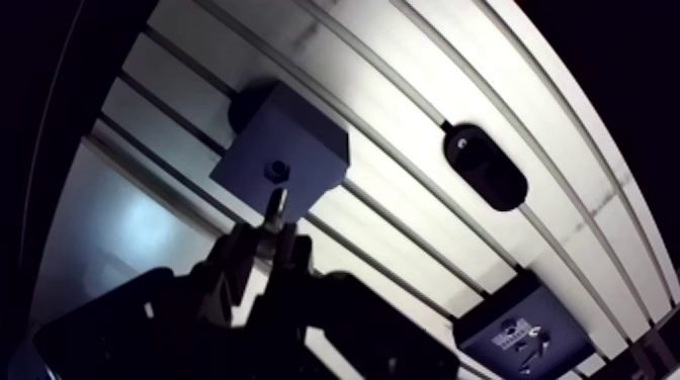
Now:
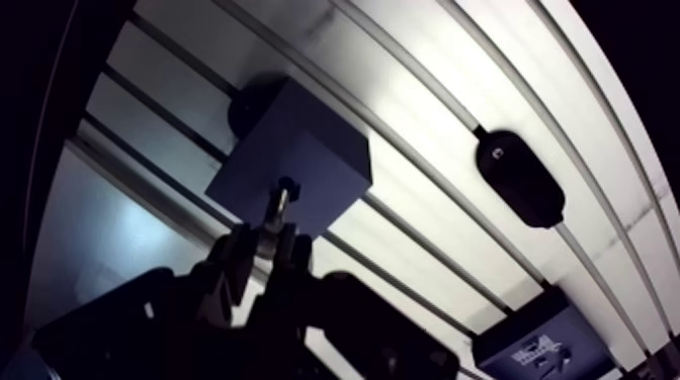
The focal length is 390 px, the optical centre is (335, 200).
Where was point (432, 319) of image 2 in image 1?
[413, 302]
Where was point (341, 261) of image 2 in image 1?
[327, 245]
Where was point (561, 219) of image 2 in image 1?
[523, 202]
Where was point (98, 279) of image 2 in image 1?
[105, 269]
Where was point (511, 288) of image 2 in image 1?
[486, 272]
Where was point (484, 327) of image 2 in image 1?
[463, 311]
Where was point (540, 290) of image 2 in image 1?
[514, 274]
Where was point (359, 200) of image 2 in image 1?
[340, 187]
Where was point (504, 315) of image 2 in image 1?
[481, 299]
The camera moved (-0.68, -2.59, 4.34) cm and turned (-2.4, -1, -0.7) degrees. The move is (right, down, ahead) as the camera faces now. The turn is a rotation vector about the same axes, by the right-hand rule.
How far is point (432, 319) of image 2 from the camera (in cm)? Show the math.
Match in image 1: (413, 302)
Lens distortion: too large to triangulate
Depth ≈ 38.5 cm
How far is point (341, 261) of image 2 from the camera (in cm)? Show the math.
Match in image 1: (327, 245)
Lens distortion: small
Corrected for the turn = (327, 245) rotated by (2.4, 1, 0.7) degrees = (333, 228)
Disparity in y = 228 − 261 = -33 px
Pixels from centre = 228 − 200 = 28 px
Depth = (focal length × move down − pixels from centre × move ahead) ÷ disparity = (390 × (-2.59) − 28 × 4.34) ÷ (-33) = (-1010.1 − 121.52) ÷ (-33) = -1131.62 ÷ (-33) = 34.3 cm
